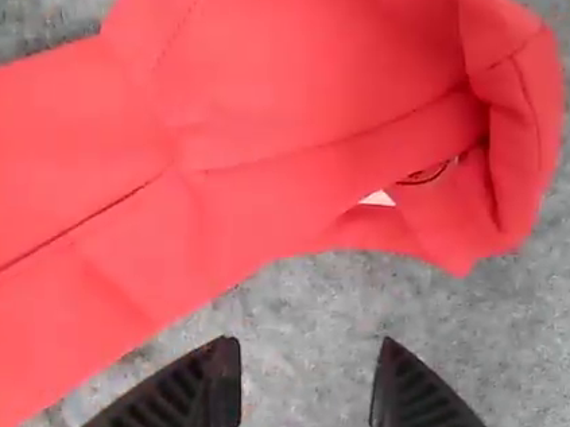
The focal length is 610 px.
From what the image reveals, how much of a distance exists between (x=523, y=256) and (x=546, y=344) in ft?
0.114

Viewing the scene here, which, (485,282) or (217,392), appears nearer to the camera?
(217,392)

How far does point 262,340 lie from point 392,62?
0.102m

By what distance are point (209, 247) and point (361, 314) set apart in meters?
0.059

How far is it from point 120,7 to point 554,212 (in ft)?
0.503

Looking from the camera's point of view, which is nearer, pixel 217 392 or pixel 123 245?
pixel 217 392

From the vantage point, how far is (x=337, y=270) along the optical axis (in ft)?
0.682

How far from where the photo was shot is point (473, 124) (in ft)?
0.625

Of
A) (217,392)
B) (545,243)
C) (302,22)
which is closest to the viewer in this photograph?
(217,392)

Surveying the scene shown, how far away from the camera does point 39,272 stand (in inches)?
7.78

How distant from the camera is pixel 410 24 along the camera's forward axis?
0.179m

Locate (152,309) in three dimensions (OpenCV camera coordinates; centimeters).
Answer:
(-4.5, 3.3, 20.5)

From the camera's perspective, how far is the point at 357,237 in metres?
0.199

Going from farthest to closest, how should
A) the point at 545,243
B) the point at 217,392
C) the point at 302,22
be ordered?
the point at 545,243
the point at 302,22
the point at 217,392

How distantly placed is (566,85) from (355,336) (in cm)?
10.7

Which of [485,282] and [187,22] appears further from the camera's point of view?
[485,282]

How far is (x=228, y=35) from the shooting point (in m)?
0.184

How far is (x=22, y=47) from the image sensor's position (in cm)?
19.2

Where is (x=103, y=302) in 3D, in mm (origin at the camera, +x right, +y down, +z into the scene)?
(-61, 30, 202)

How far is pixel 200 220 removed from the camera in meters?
0.198

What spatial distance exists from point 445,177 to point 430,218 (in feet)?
0.046

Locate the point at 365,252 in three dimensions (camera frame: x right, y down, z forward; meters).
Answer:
(0.028, 0.013, 0.207)

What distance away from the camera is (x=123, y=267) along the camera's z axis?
7.89 inches
